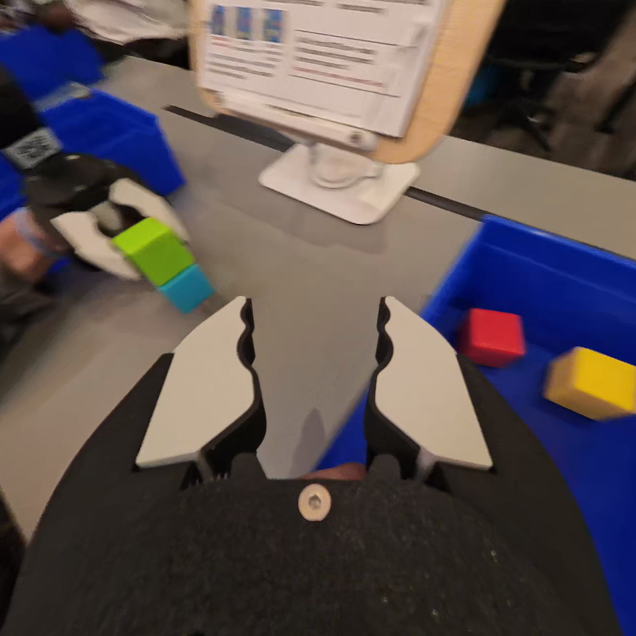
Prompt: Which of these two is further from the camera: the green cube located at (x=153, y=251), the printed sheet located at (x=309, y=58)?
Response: the printed sheet

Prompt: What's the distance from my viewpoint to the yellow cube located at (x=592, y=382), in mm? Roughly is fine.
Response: 215 mm

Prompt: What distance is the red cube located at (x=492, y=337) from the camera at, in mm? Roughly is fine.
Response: 240 mm

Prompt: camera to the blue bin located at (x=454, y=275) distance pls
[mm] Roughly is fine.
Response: 215 mm

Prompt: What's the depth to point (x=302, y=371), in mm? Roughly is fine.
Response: 288 mm

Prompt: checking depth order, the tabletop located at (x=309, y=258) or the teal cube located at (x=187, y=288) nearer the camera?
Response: the teal cube

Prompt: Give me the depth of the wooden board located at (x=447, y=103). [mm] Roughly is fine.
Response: 230 mm

